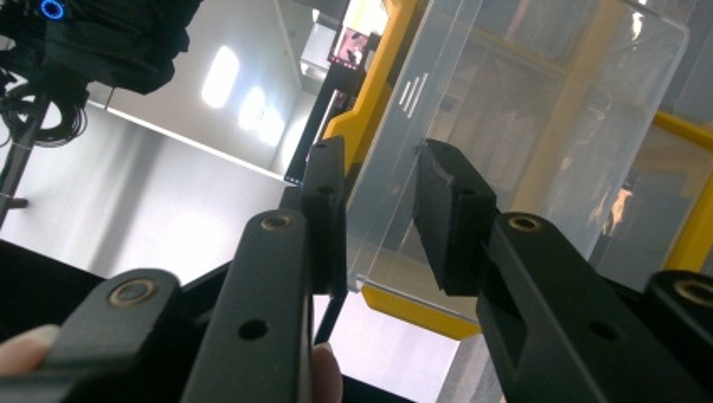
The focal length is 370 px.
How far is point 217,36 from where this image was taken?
1.71m

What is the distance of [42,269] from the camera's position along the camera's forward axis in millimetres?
1065

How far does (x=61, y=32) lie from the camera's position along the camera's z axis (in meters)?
1.26

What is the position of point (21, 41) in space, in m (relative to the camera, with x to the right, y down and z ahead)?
(-1.236, -0.593, 1.340)

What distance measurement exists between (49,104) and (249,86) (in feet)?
2.51

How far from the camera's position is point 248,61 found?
172.5 cm

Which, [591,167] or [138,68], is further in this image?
[138,68]

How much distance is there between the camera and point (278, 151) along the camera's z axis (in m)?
1.73

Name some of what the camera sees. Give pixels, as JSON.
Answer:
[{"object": "clear plastic drawer", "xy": [523, 126]}]

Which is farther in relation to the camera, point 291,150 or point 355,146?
point 291,150

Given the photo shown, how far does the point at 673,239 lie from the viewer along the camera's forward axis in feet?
0.63

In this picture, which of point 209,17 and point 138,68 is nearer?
point 138,68

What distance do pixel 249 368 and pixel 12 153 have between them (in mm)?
1769

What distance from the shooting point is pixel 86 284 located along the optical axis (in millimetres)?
1084

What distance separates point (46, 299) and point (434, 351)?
1.44 meters

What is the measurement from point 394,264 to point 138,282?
93 millimetres

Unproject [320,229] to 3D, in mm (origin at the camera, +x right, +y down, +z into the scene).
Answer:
(-9, 7, 89)

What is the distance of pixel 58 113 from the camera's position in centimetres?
137.4
